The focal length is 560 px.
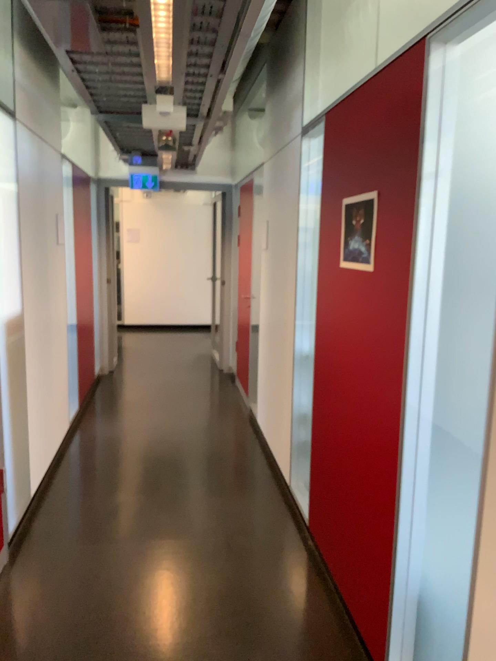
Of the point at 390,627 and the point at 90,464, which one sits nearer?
the point at 390,627

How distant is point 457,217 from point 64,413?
11.1 ft

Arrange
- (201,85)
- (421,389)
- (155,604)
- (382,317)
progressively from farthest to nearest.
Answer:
(201,85) → (155,604) → (382,317) → (421,389)

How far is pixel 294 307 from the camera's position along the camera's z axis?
3.21m

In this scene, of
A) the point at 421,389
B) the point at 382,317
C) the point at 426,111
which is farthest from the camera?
the point at 382,317

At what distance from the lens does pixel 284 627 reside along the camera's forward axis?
2.29 m

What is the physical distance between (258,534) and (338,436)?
94 centimetres

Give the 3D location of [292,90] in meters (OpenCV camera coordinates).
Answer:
(0.25, -1.32, 3.14)

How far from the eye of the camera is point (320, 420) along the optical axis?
8.61ft

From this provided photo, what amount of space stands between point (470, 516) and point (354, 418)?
733 millimetres

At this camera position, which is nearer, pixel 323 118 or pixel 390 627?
pixel 390 627

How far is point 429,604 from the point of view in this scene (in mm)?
1761

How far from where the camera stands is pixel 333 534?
239 centimetres

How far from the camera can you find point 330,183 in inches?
96.0

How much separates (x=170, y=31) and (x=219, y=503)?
2531 millimetres

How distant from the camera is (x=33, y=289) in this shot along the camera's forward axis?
123 inches

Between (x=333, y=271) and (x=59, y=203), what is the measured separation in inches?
93.3

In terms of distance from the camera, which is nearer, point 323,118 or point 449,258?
point 449,258

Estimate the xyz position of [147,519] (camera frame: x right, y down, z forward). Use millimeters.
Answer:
(-559, 1098, 3113)

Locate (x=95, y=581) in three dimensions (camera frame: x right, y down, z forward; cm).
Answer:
(-69, 118, 254)

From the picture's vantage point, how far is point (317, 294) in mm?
2596

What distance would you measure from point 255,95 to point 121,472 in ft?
10.1

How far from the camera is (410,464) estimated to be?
1802 mm
